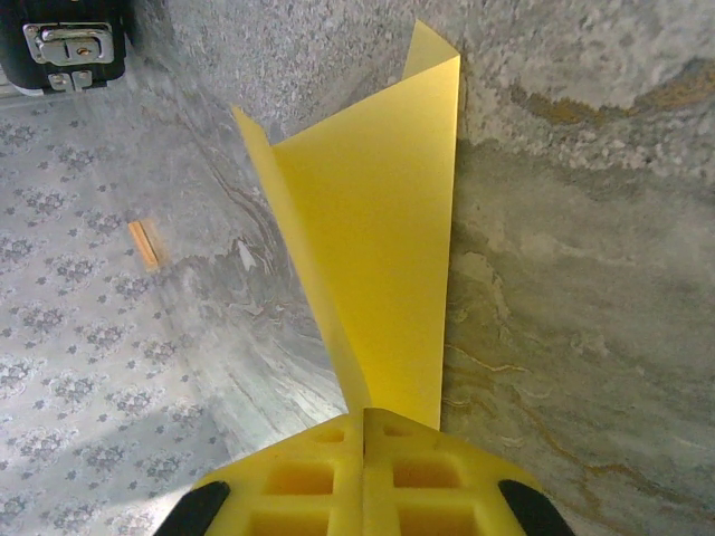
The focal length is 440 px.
For my depth test, please say which of point [202, 238] and point [177, 278] is the farther object.
Of point [202, 238] and point [177, 278], the more remote from the camera is point [177, 278].
Do you have the paper in sight? Write 1 for yes and 0 for no.
1
Now find how far point [246, 309] is from point [270, 372]. Roughly is fine.
The actual distance between point [270, 372] and point [246, 309] is close to 5 cm.
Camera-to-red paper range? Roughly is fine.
This photo doesn't show any red paper.
